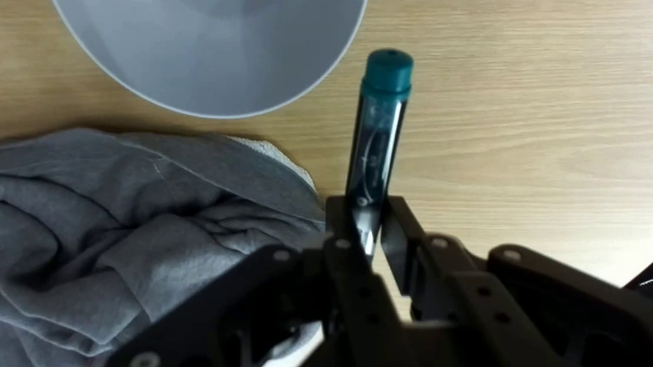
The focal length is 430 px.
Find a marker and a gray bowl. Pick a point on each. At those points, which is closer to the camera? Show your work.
Marker: pixel (377, 147), depth ≈ 14.3 cm
Gray bowl: pixel (229, 53), depth ≈ 28.7 cm
Depths: 14.3 < 28.7
Closer: marker
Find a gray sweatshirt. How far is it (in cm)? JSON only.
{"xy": [141, 230], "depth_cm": 37.2}
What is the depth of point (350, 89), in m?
0.336
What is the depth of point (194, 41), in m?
0.286
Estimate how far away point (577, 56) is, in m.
0.323
